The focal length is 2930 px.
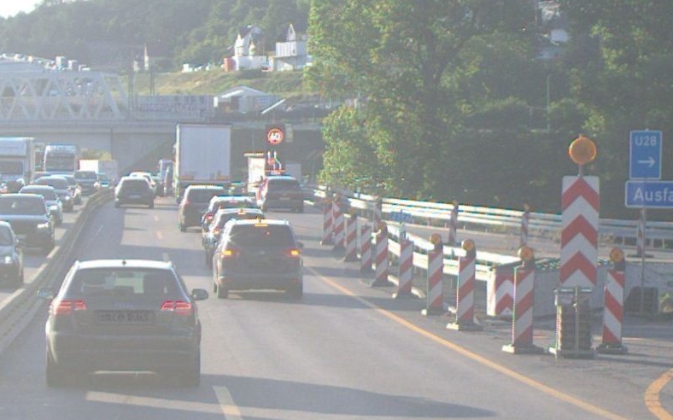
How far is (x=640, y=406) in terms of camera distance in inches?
1192

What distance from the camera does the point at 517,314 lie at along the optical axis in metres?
50.0

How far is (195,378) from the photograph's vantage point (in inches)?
1253

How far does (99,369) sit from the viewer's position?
31.2 metres

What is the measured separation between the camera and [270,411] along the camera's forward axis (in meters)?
28.5

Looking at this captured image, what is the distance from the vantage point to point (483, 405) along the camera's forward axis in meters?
30.4
